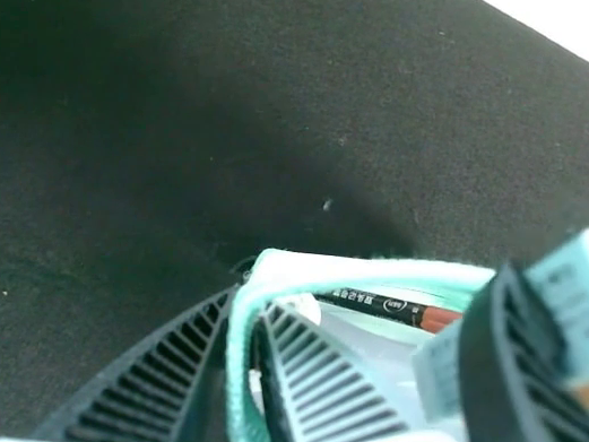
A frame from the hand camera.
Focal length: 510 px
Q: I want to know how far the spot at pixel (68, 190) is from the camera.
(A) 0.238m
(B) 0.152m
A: A
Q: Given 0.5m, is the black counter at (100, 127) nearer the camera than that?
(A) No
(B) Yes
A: B
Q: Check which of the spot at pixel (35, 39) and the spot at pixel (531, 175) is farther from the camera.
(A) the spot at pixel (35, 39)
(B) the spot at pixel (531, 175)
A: B
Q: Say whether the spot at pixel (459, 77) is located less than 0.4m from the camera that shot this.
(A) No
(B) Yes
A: B
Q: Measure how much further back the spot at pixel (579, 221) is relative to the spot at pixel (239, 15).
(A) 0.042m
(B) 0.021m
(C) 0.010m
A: A
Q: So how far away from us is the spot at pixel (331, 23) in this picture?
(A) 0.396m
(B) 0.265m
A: B
